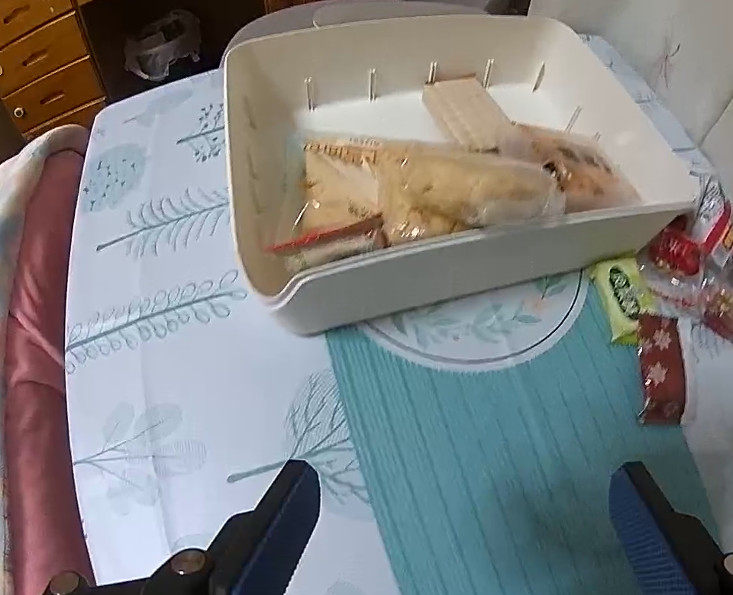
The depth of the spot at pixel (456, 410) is 290 mm.
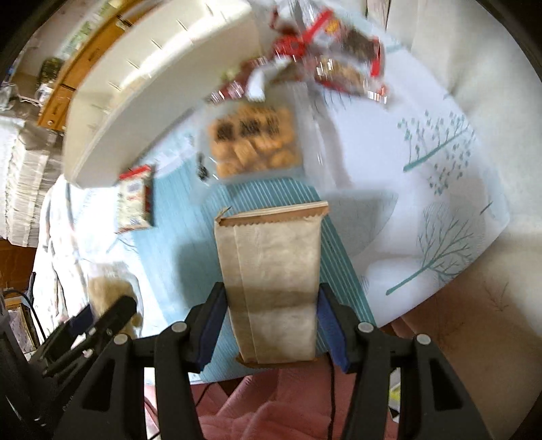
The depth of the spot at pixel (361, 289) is 177 mm.
